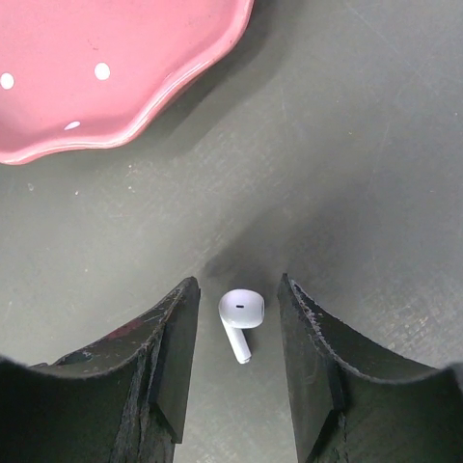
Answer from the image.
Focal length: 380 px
How much further along its pointing direction must the tool tip go to reach the level of the pink dish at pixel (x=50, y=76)?
[A] 6.6 cm
[B] 3.0 cm
-> A
Which way should I jog the tool to line it up with the pink dish, left or right?
[A] right
[B] left
-> B
Side offset from my fingertips to the white earbud?
-> 0.1 cm to the right
Estimate the camera's range to the white earbud.
[A] 14.8 cm
[B] 22.8 cm
-> A
